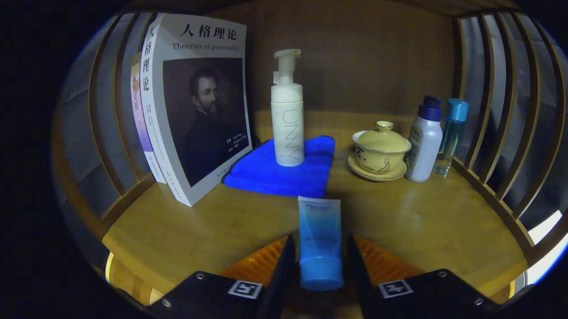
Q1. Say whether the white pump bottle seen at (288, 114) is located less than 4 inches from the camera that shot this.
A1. nope

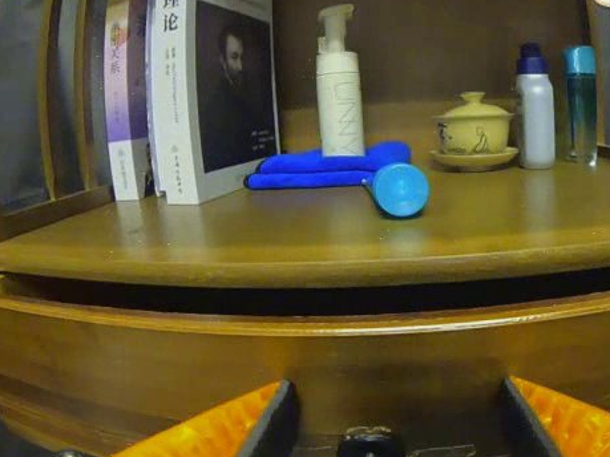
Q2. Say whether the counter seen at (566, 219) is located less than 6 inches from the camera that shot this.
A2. nope

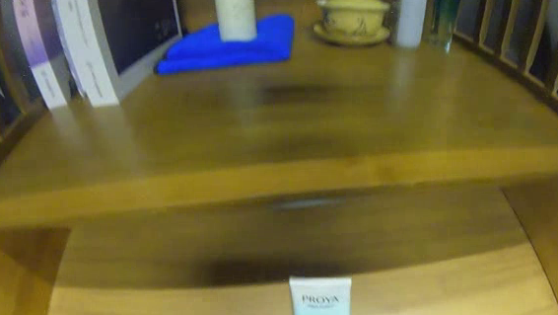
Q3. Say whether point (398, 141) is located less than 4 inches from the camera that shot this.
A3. nope

